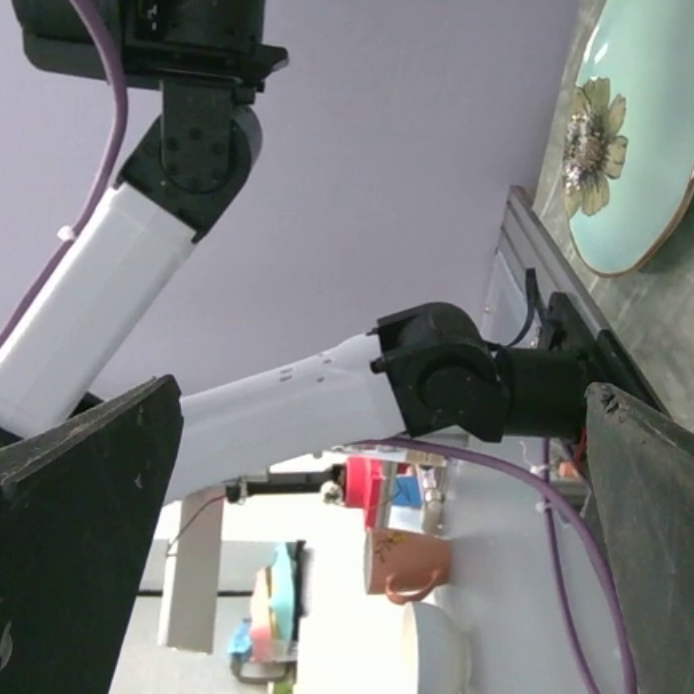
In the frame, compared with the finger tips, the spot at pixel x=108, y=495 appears lower.
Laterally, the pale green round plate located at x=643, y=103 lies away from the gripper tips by 16 centimetres to the right.
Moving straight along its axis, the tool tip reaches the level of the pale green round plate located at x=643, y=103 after 30 centimetres.
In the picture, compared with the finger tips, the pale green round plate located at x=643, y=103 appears higher.
